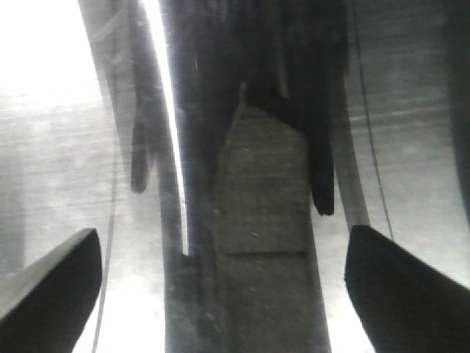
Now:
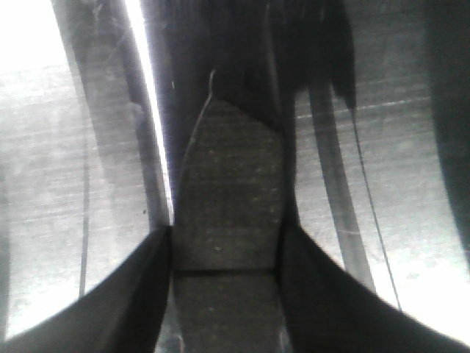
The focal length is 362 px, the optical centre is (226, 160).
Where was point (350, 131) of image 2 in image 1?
[363, 136]
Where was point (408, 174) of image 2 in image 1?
[416, 176]
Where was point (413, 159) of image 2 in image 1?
[420, 163]
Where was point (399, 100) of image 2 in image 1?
[406, 109]
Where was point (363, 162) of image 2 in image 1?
[374, 165]
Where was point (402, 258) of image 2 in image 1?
hidden
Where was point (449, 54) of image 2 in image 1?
[451, 69]
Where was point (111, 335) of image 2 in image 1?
on the gripper
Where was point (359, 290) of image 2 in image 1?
on the gripper
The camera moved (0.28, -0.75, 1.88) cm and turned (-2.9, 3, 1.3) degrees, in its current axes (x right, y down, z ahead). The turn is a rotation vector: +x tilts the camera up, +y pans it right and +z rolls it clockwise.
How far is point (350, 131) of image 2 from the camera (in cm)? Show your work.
In image 1: (363, 136)
Lens distortion: small
With the camera's turn undone = (363, 136) rotated by (2.9, -3, -1.3) degrees = (342, 115)
Shift in y = 115 − 131 = -16 px
Pixels from centre = 115 − 160 = -45 px
Depth = (focal length × move down − pixels from centre × move ahead) ÷ shift = (362 × (-0.75) − (-45) × 1.88) ÷ (-16) = (-271.5 − (-84.6)) ÷ (-16) = -186.9 ÷ (-16) = 11.7 cm
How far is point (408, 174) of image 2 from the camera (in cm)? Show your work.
In image 1: (416, 176)
Lens distortion: small
With the camera's turn undone = (416, 176) rotated by (2.9, -3, -1.3) degrees = (392, 154)
Shift in y = 154 − 174 = -20 px
Pixels from centre = 154 − 160 = -6 px
Depth = (focal length × move down − pixels from centre × move ahead) ÷ shift = (362 × (-0.75) − (-6) × 1.88) ÷ (-20) = (-271.5 − (-11.28)) ÷ (-20) = -260.22 ÷ (-20) = 13.0 cm
